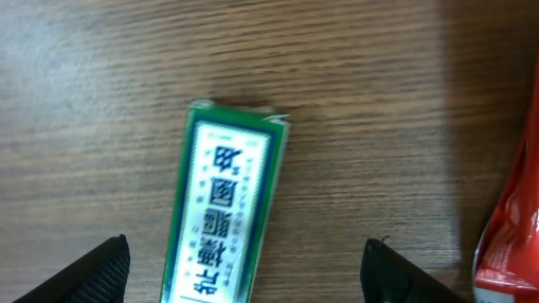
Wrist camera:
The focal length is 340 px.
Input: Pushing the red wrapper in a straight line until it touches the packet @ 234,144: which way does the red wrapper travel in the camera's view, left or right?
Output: left
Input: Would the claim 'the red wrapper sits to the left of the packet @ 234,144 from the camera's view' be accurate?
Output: no
